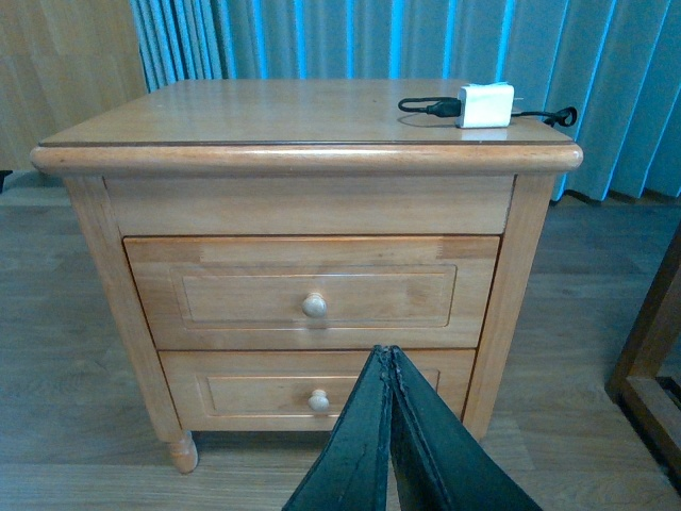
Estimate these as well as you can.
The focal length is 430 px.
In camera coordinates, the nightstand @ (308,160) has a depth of 36.1 cm.
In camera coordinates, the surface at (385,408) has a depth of 7.7 cm.
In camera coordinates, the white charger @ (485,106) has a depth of 40.0 cm.
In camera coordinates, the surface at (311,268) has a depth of 42.8 cm.
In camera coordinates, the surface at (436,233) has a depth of 41.1 cm.
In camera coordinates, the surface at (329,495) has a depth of 5.8 cm.
